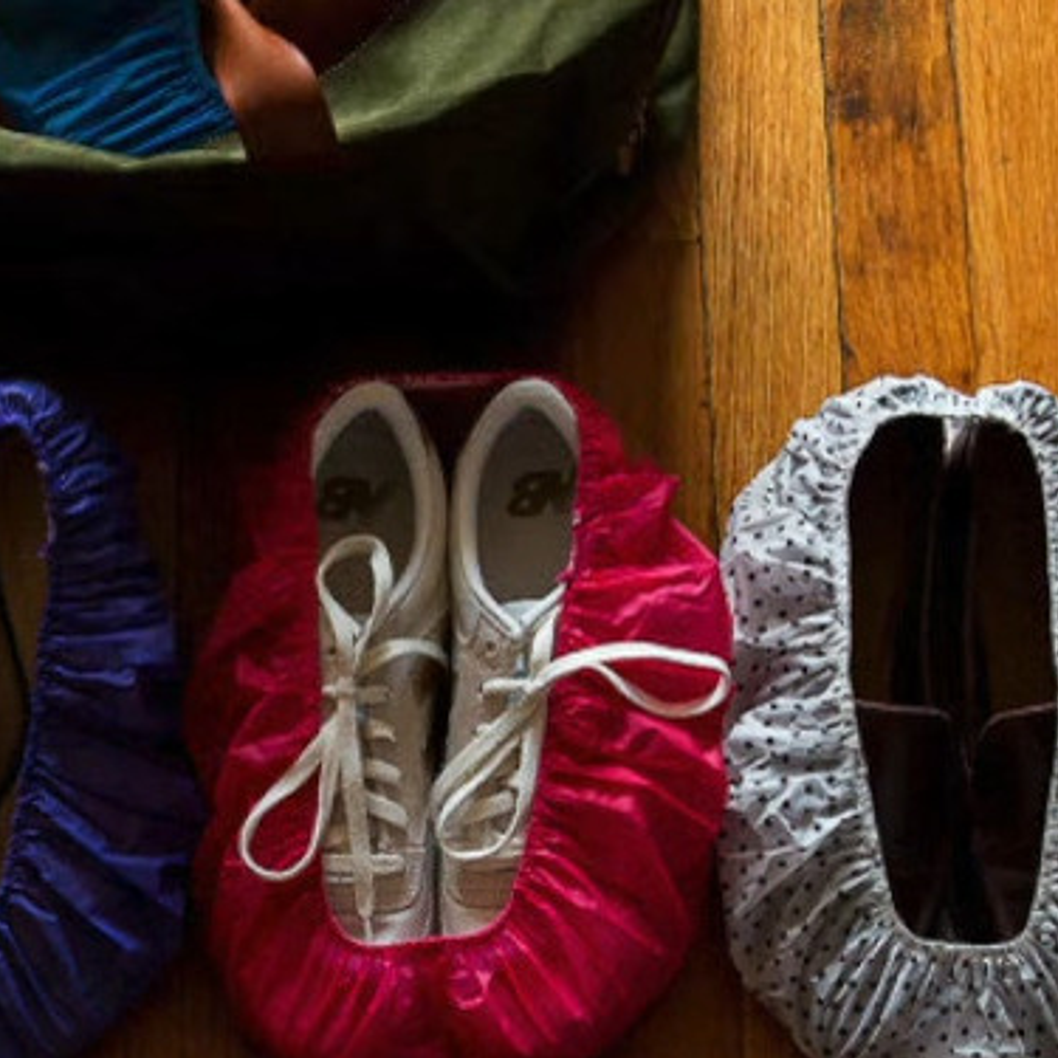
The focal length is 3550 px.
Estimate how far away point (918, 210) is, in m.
1.552
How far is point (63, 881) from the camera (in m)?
1.453
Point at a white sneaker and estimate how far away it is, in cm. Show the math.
Position in the image: (373, 670)
Edge pixels: (362, 940), (379, 382)
Apparent span = sqrt((379 - 362)^2 + (940 - 382)^2) = 558 px
Real span: about 23.2 cm
Depth = focal length * real span / apparent span = 3550 * 23.2 / 558 = 147.6 cm
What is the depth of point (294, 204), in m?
1.415
